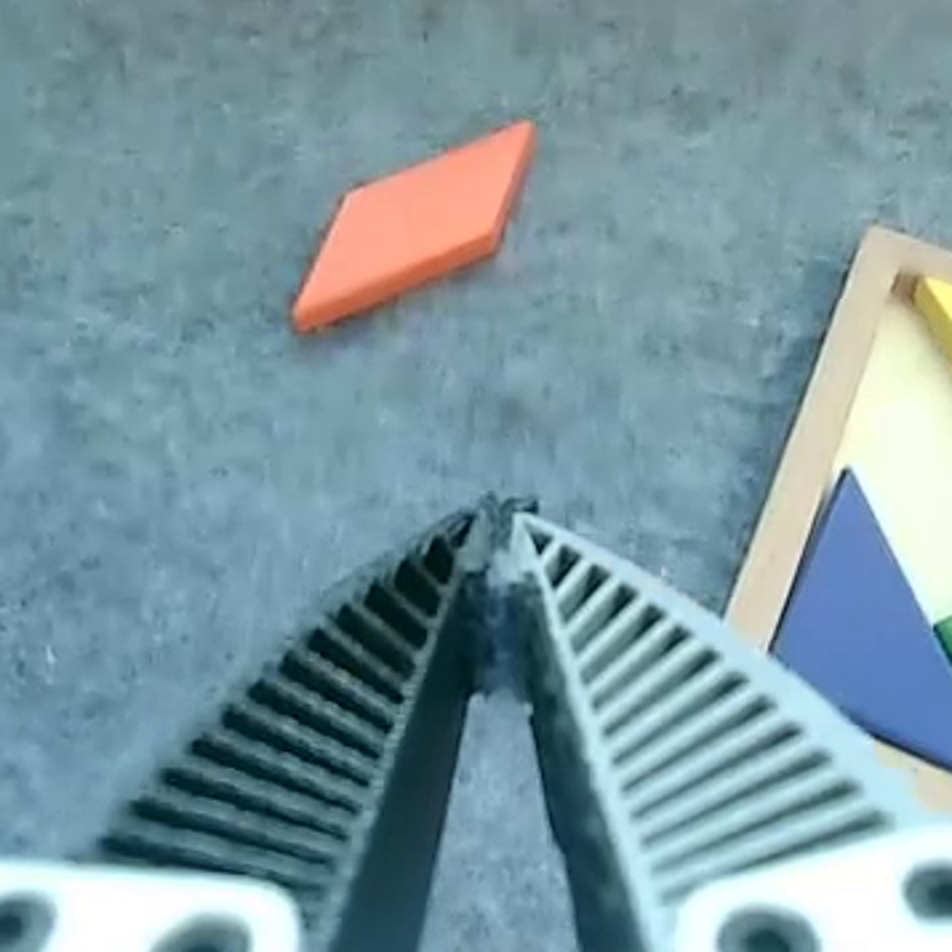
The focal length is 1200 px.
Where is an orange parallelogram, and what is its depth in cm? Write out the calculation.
Position in the image: (420, 222)
Opposite edges: (304, 275), (526, 178)
Size in pixels = √((526 - 304)² + (275 - 178)²) = 242 px
Real size ≈ 5.7 cm
Depth = focal length × real size / size in pixels = 1200 × 5.7 / 242 = 28.3 cm
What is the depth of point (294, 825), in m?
0.085
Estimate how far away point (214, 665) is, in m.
0.226
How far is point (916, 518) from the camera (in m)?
0.245
